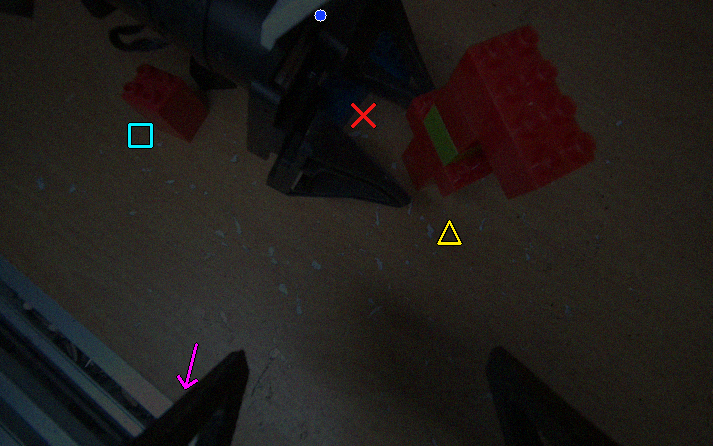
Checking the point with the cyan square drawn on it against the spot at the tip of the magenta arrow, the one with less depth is the spot at the tip of the magenta arrow.
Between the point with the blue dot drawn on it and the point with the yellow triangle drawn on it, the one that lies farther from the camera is the point with the yellow triangle drawn on it.
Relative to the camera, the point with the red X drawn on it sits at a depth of 23.2 cm.
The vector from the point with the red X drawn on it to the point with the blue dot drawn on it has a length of 11.1 cm.
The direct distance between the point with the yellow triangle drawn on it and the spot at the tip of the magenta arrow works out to 22.2 cm.
